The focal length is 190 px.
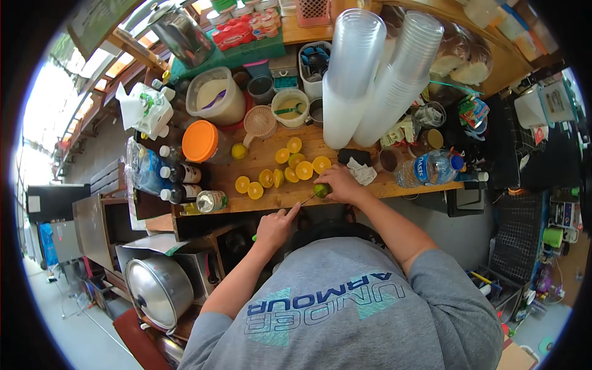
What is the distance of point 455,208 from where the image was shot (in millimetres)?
834

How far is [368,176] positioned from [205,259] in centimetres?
76.2

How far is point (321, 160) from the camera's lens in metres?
0.603

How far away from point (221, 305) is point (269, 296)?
186 millimetres

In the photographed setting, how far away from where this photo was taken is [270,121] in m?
0.588

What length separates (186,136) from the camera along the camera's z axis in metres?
0.482

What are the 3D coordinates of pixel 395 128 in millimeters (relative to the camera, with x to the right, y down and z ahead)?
(270, -189, 503)

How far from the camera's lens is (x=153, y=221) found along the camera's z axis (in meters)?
0.793

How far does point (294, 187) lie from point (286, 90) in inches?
12.70

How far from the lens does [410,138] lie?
49.1 centimetres

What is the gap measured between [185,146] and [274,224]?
1.189 feet

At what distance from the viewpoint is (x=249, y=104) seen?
627 mm

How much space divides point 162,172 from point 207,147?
0.153 m

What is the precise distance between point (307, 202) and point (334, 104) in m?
0.381

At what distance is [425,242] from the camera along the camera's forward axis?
0.349 meters

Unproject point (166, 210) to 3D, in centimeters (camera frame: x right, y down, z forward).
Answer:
(-52.1, 7.2, 56.8)

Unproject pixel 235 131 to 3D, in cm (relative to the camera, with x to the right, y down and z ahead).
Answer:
(-26.5, -22.6, 65.4)

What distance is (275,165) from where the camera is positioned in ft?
2.148
